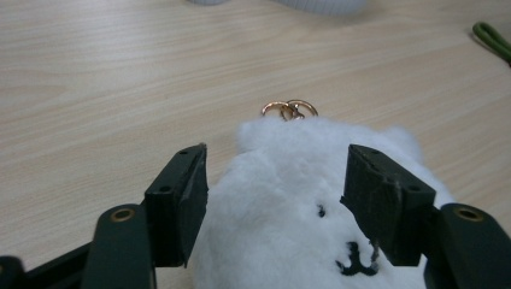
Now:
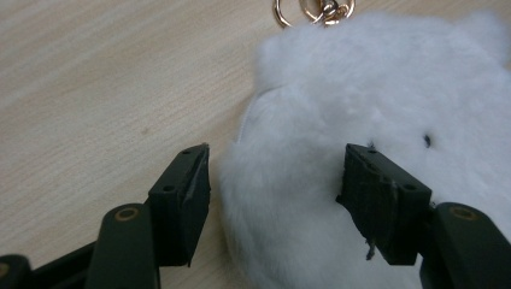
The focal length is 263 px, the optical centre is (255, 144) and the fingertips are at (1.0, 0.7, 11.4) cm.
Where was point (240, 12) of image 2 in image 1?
[237, 115]
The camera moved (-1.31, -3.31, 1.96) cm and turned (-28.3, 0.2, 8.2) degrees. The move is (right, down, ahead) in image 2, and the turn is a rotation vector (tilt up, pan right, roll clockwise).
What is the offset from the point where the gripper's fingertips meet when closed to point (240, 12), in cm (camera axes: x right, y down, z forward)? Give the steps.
Match in image 1: (237, 115)
Lens distortion: small
Corrected for the turn = (237, 115) rotated by (28.3, -0.2, -8.2) degrees = (217, -33)
Disparity in y = -33 - 12 = -45 px
Pixels from centre = -33 - 144 = -177 px
Depth = (focal length * move down - pixels from centre * move ahead) / disparity = (263 * (-3.31) - (-177) * 1.96) / (-45) = (-870.53 - (-346.92)) / (-45) = -523.61 / (-45) = 11.6 cm
Right of the camera = (x - centre x) * depth / focal length = (240 - 255) * 11.6 / 263 = -0.7 cm
Down from the camera = (y - centre y) * depth / focal length = (12 - 144) * 11.6 / 263 = -5.8 cm
From the fingertips = (right, down, depth) - fingertips = (-0.7, -5.8, 11.6) - (1.0, 0.7, 11.4) = (-1.7, -6.5, 0.2) cm
Is that point where the fingertips would close? no
